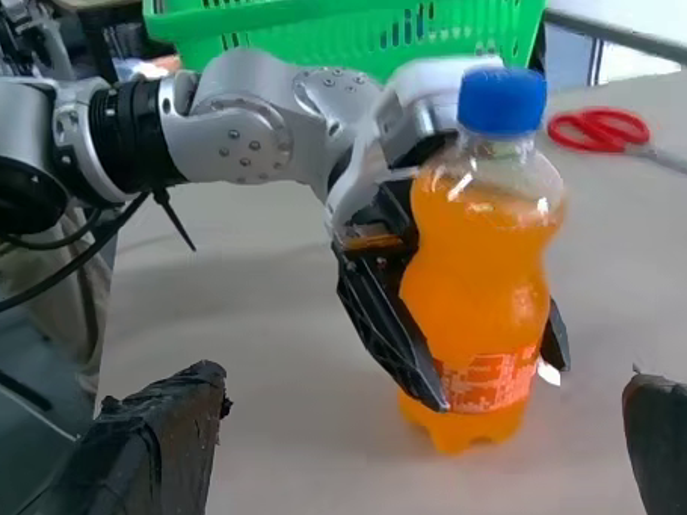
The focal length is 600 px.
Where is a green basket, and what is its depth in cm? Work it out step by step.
Location: (372, 29)
Edge pixels: (150, 32), (535, 32)
Size in pixels = 535 - 150 = 385 px
Physical size: about 35.8 cm
Depth = focal length * physical size / size in pixels = 600 * 35.8 / 385 = 55.8 cm
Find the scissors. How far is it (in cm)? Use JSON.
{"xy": [589, 129], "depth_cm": 52.4}
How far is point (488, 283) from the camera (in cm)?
20.9
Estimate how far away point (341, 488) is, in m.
0.255
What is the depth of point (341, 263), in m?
0.253
